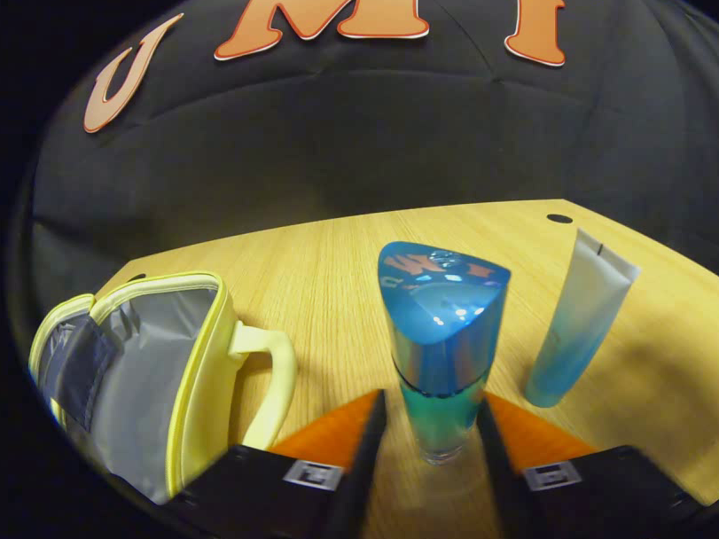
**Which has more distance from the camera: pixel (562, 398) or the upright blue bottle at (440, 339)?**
The farther one is pixel (562, 398).

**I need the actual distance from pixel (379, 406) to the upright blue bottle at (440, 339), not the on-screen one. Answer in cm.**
approx 8.8 cm

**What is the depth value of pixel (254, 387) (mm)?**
Somewhere near 218 mm.

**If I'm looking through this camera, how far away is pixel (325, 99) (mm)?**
It's about 405 mm away.

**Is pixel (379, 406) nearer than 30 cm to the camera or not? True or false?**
true

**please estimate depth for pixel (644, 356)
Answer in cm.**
Close to 15.0 cm.

